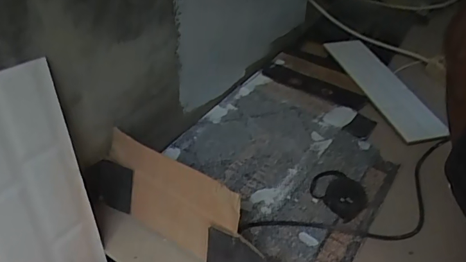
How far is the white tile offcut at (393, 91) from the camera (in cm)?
101.8
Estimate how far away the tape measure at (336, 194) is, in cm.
73.2
